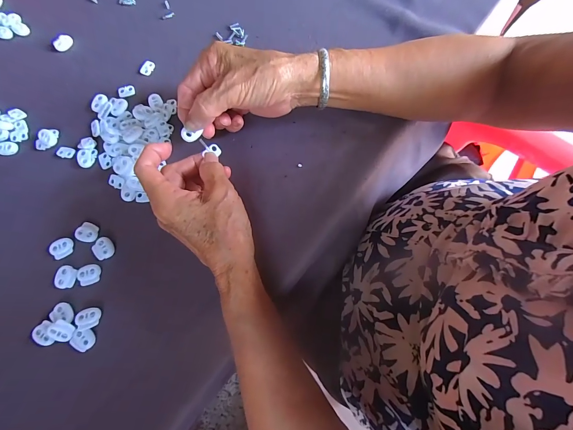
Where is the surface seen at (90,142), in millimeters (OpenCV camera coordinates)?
(-219, -81, 319)

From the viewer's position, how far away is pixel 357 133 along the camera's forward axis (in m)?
0.318

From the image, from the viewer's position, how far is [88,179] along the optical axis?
12.34 inches

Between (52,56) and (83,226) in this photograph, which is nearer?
(83,226)

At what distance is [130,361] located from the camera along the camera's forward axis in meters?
0.269

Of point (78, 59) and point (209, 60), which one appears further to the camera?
point (78, 59)

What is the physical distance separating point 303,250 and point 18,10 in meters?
0.484

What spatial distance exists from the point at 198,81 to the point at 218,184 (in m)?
0.106

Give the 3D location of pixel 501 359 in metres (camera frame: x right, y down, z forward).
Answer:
(0.118, 0.079, 0.157)

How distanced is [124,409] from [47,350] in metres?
0.092

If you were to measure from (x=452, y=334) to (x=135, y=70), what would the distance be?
1.392 feet

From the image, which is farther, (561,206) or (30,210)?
(30,210)

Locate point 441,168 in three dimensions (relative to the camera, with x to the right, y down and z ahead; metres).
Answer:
(0.214, -0.064, 0.395)

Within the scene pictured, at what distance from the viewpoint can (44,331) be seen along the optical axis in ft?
0.883

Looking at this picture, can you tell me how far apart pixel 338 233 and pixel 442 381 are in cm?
15.7

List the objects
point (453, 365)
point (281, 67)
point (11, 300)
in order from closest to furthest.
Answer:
point (453, 365), point (281, 67), point (11, 300)

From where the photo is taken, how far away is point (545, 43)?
9.87 inches

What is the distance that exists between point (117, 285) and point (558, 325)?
0.340 m

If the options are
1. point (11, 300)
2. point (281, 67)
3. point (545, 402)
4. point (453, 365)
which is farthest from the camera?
point (11, 300)

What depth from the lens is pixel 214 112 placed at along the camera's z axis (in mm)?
254

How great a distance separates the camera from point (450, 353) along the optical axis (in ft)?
0.624

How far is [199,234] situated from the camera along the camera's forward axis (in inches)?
9.04

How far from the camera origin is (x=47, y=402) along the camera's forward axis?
26.1cm
